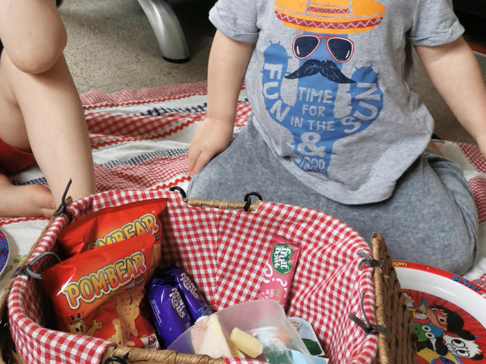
Can the hand, opened 80 mm, get around the red crisp packet at column 104, row 292? Yes or no?
No
The red crisp packet at column 104, row 292 is how far from the camera? No need to be exact.
1079 mm
Camera distance of the clear plastic food container at column 254, row 326? No need to be exact.
1099 mm
